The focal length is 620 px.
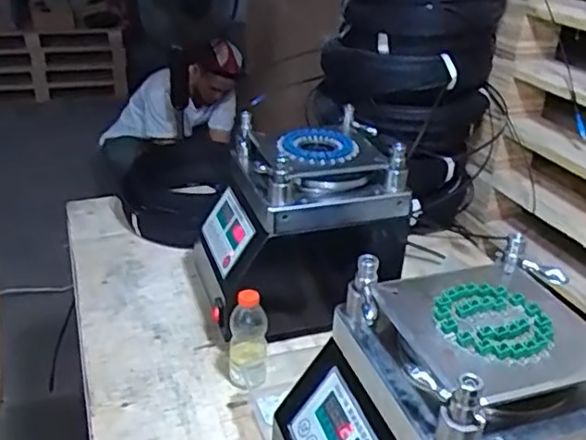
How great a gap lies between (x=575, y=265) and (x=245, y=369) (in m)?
0.771

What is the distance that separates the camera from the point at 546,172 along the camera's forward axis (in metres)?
1.365

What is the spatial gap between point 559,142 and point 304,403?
34.23 inches

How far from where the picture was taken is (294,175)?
864mm

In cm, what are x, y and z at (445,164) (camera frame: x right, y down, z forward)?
(30.1, -11.0, 122.8)

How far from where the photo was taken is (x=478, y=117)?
127.6 centimetres

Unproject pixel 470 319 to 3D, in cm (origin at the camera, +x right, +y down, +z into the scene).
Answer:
(16.2, 9.1, 56.9)

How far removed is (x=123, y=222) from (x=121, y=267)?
0.163 meters

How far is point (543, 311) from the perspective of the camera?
1.906 ft

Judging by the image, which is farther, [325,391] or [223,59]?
[223,59]

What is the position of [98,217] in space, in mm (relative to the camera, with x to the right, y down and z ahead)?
(-399, -5, 1279)

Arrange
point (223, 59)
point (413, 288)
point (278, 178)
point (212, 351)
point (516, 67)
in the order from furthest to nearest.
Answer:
point (223, 59), point (516, 67), point (212, 351), point (278, 178), point (413, 288)

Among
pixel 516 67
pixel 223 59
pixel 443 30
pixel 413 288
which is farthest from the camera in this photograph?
pixel 223 59

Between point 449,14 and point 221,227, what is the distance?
55.5 centimetres

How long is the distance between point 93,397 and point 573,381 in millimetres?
606

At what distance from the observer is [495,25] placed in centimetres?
123.4

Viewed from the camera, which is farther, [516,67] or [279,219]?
[516,67]

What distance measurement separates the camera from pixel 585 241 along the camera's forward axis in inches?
44.49

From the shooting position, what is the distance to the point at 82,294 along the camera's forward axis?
1.081 m

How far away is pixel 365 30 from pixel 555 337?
777mm

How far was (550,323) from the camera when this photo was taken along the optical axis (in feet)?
1.855

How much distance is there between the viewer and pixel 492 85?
1289mm

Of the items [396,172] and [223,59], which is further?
[223,59]
